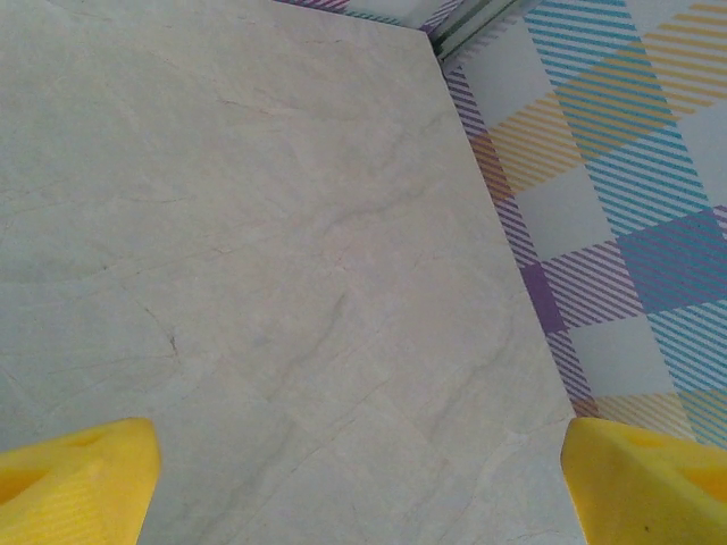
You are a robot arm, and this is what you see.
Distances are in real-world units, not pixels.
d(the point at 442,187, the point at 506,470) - 26.1 centimeters.
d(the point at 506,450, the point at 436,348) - 11.4 centimeters.
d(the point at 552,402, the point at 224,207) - 37.1 centimeters.
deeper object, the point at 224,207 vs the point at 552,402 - The point at 552,402.
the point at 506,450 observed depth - 38.5 centimeters.
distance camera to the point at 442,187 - 43.1 centimeters.
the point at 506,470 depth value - 37.8 centimeters.
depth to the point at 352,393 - 30.3 centimeters.
